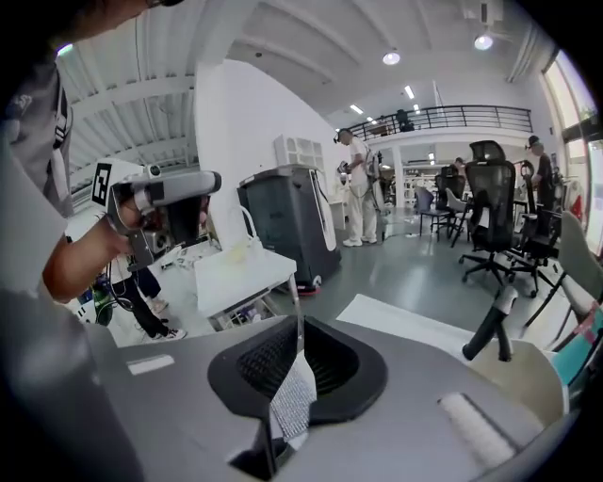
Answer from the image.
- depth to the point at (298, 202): 1.0 m
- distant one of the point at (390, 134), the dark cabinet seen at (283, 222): the point at (390, 134)
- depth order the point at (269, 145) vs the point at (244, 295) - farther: the point at (269, 145)
